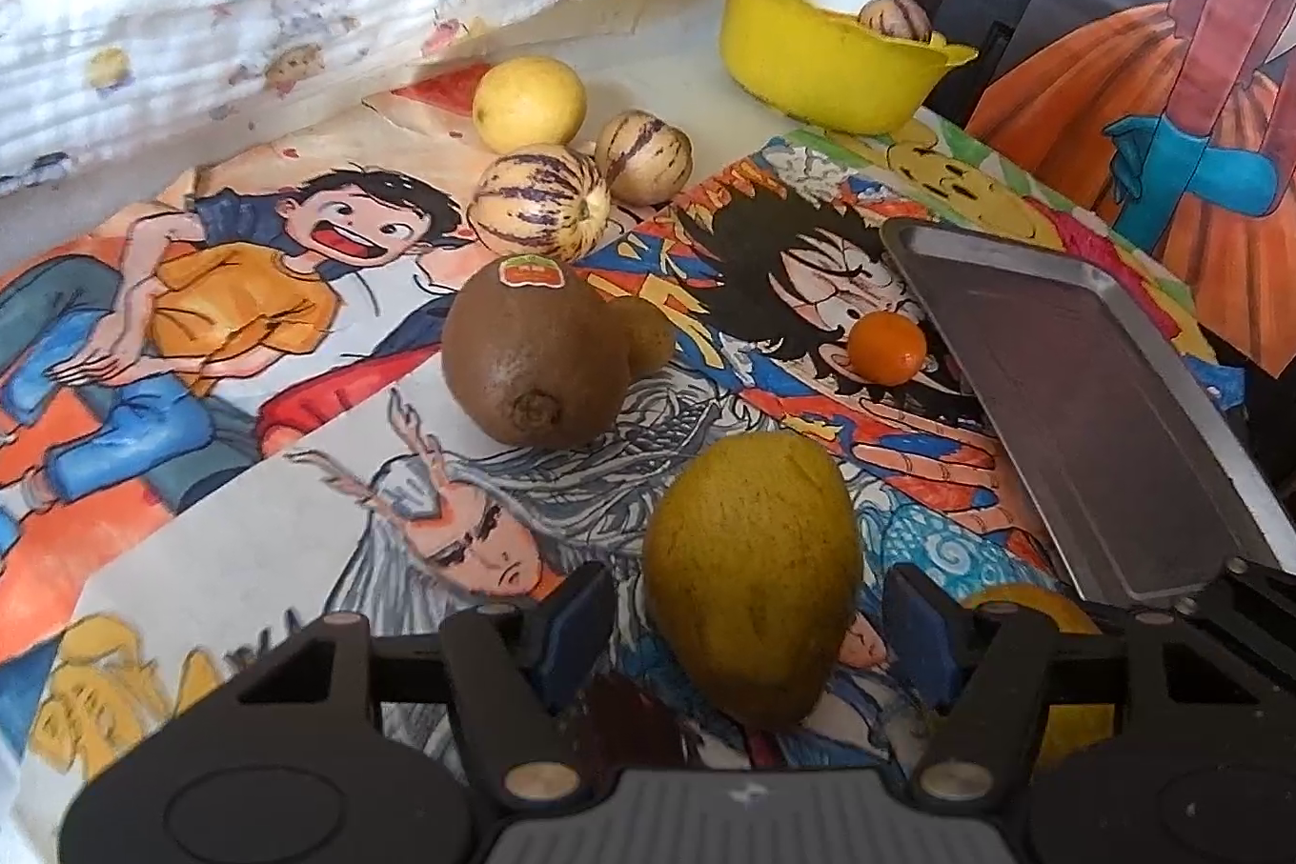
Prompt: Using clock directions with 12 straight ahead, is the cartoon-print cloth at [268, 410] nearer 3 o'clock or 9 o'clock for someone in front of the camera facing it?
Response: 3 o'clock

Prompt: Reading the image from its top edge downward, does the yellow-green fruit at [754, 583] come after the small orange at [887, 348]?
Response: yes

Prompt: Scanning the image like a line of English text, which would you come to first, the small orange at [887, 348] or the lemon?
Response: the lemon

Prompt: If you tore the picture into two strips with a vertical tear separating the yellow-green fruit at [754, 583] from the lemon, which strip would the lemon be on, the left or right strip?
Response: left

